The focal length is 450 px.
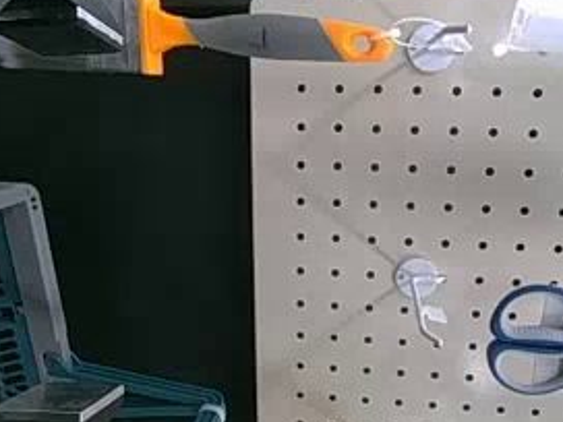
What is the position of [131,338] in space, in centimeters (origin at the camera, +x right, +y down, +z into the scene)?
(-14.0, 12.1, 44.3)

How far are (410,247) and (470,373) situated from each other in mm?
121

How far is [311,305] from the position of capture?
37.4 cm

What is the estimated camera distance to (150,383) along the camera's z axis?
31.8 centimetres

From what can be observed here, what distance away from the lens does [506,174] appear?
1.042 feet

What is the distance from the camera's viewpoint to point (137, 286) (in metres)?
0.429

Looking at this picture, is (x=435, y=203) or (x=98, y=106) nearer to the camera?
(x=435, y=203)

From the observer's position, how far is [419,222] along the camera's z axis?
0.339 metres

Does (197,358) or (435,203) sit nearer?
(435,203)

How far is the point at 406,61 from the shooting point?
1.048 ft

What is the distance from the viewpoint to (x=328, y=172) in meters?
0.349

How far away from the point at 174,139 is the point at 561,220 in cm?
31.6

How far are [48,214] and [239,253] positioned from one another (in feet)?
0.578

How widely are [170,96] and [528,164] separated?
0.946 ft

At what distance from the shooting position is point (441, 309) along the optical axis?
0.349 meters

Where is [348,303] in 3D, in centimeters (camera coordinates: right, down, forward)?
(5.6, 7.6, 36.6)

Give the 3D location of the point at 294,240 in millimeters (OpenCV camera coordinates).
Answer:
(12, 25, 366)

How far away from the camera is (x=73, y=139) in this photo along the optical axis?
41.2 centimetres

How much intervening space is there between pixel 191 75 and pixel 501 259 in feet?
0.947

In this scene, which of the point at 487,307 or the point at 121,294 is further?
the point at 121,294

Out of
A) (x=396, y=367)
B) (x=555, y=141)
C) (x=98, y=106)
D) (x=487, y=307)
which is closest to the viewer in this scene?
(x=555, y=141)

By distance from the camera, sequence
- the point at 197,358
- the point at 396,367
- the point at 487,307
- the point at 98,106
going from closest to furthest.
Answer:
1. the point at 487,307
2. the point at 396,367
3. the point at 98,106
4. the point at 197,358

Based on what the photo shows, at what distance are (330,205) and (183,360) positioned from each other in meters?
0.214
